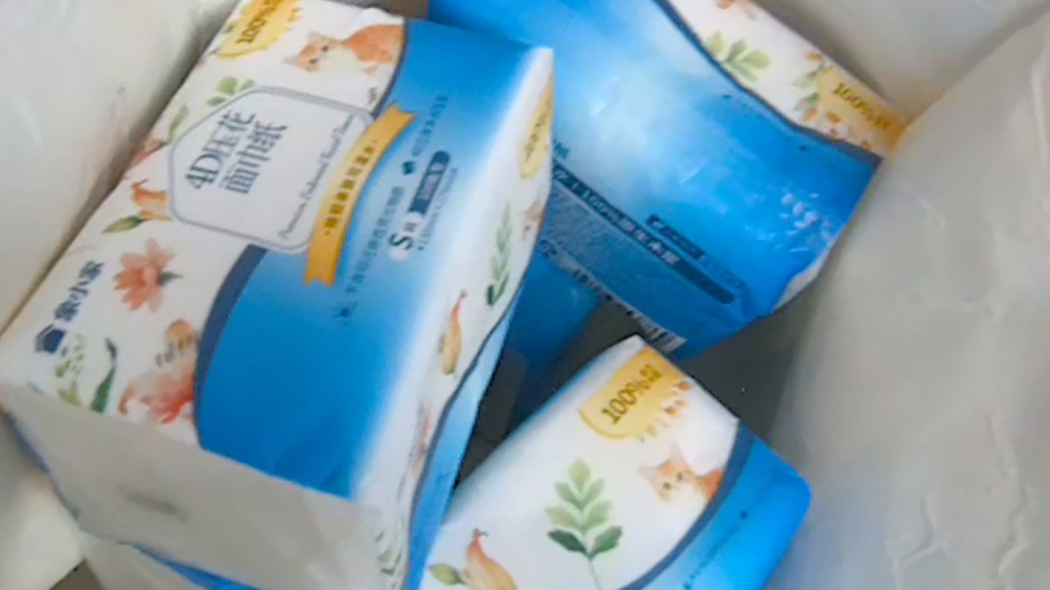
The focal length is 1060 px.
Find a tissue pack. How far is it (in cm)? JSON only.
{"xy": [239, 367], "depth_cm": 21.5}
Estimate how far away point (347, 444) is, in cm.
20.5
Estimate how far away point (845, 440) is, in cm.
27.8
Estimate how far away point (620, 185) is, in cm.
30.9
